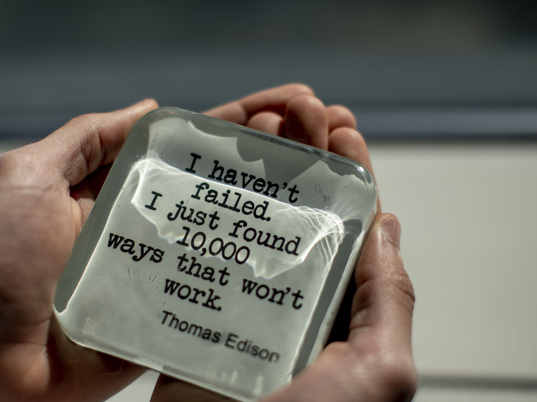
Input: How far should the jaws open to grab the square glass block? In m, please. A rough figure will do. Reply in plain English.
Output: I'd estimate 0.11 meters.
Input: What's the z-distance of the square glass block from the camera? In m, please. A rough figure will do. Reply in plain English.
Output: About 0.24 meters from the camera.
